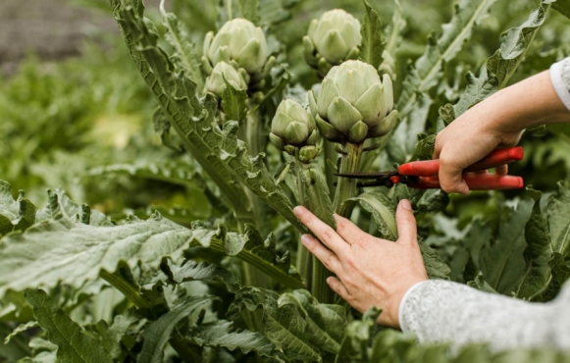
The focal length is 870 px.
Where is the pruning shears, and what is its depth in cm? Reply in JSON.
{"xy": [432, 172], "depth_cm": 88.8}
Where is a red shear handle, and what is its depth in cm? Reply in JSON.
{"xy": [476, 167], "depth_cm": 87.8}
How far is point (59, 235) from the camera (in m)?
0.79
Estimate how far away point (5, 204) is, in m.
0.92
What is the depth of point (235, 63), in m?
0.99
